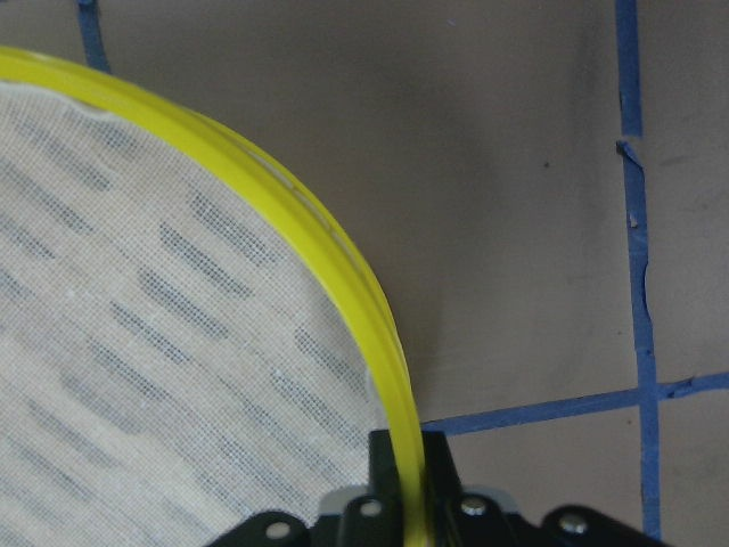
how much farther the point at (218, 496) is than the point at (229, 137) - 51 millimeters
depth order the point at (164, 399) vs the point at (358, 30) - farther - the point at (358, 30)
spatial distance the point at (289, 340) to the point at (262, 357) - 10 millimeters
